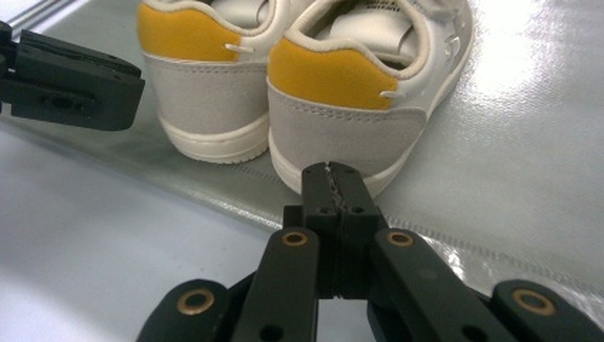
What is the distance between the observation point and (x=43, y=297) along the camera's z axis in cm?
12.7

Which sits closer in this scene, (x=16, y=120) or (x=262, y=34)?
(x=262, y=34)

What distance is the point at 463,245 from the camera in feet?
0.402

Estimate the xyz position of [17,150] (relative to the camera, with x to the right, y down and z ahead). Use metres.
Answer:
(-0.160, -0.011, 0.173)

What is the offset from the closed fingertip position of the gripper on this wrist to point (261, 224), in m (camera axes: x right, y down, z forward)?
(-0.025, 0.015, 0.015)

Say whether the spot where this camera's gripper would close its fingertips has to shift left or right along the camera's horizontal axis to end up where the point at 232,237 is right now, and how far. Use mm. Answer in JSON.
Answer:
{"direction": "left", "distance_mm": 39}

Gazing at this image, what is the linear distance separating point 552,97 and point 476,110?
0.040m

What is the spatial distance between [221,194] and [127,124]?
0.068 metres

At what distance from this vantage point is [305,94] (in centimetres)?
8.7

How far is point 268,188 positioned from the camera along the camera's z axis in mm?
139

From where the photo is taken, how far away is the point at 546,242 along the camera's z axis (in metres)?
0.121

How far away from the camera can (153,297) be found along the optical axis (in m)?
0.123

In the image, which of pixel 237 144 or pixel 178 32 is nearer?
pixel 178 32

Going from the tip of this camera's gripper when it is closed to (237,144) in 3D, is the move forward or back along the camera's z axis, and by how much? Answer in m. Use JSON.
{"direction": "forward", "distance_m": 0.036}

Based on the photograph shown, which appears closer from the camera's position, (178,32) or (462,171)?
(178,32)

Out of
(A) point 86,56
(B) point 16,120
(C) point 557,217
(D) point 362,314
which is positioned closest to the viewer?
(D) point 362,314

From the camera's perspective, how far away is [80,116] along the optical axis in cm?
15.1

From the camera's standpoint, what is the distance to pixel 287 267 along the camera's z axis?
0.060 meters

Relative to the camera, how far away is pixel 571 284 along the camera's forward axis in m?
0.112

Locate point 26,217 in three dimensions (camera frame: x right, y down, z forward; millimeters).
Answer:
(-133, 23, 149)

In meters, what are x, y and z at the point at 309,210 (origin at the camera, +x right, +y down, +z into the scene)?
(0.002, 0.010, 0.077)

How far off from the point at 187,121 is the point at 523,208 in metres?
0.151

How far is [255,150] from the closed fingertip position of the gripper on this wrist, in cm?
5.3

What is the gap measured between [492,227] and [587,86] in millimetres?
105

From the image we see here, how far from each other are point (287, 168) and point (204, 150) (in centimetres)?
5.3

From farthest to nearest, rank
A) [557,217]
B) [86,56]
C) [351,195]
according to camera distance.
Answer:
1. [86,56]
2. [557,217]
3. [351,195]

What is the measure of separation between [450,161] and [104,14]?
0.278m
